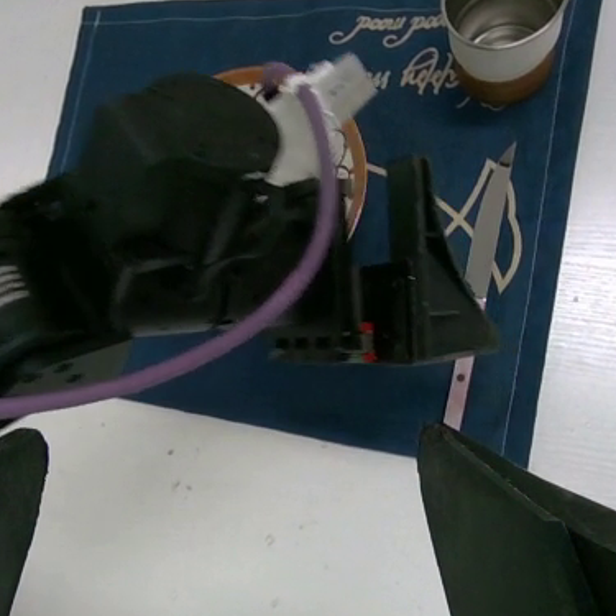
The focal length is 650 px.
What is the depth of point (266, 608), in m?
0.485
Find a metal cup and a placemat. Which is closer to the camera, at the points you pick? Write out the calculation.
Metal cup: at (503, 0), depth ~ 45.2 cm
Placemat: at (130, 45), depth ~ 60.8 cm
Compare the depths: 45.2 < 60.8
Closer to the camera: metal cup
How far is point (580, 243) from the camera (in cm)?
44.5
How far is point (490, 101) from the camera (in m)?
0.475
